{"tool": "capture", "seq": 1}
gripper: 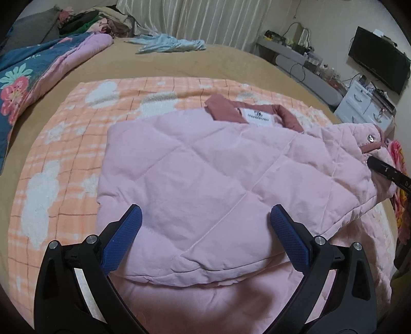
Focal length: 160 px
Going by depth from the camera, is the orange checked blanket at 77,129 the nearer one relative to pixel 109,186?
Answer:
no
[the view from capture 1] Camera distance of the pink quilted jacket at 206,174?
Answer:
137 millimetres
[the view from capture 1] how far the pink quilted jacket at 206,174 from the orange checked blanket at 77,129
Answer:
277 millimetres
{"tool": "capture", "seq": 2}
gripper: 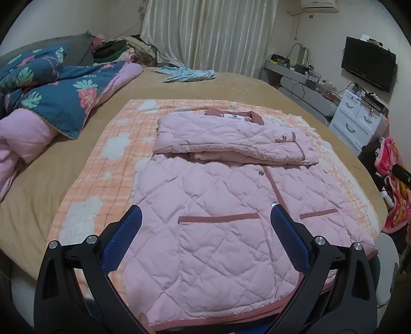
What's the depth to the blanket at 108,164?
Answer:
371 millimetres
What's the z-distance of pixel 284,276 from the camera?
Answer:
191 millimetres
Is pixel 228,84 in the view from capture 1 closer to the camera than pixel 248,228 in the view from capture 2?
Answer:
no
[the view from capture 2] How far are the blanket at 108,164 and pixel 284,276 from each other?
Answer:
474 millimetres
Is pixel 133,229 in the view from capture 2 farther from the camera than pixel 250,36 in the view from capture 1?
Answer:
no
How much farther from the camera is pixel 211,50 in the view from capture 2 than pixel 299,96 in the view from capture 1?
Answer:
1564 millimetres
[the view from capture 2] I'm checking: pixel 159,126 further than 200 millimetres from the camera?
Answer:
yes
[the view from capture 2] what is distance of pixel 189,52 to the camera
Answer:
2180 millimetres
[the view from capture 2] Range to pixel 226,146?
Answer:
366 millimetres
